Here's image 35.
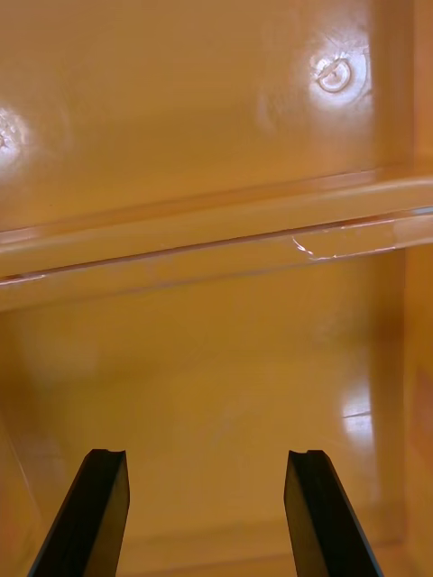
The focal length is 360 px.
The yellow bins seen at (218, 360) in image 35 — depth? 25.5 cm
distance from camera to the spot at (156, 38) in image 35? 19.8 cm
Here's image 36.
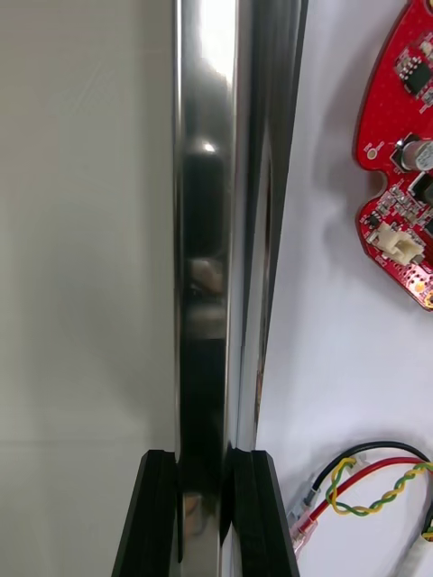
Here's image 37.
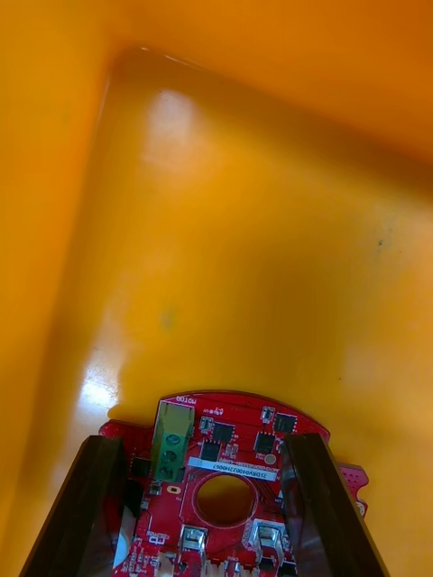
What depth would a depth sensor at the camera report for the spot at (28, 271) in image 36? 10.2 cm
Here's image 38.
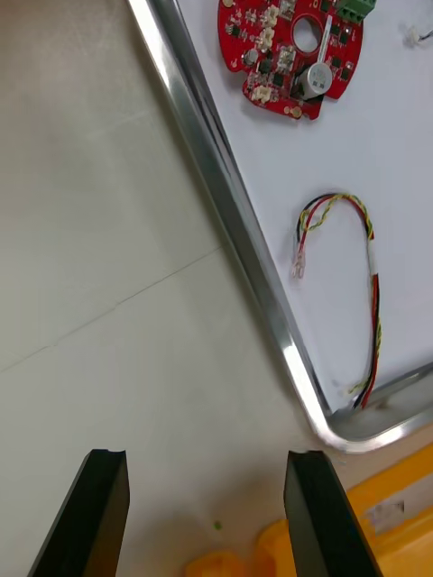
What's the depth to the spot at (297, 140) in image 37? 8.4 cm
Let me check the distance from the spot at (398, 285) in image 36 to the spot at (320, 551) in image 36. 10.6 cm
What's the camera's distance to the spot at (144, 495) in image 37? 11.0 cm
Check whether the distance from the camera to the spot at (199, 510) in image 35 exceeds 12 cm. yes
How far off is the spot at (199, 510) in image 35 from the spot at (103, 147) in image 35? 28.7 cm
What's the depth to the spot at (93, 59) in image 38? 20.3 cm
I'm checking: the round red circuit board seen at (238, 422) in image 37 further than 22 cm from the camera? no
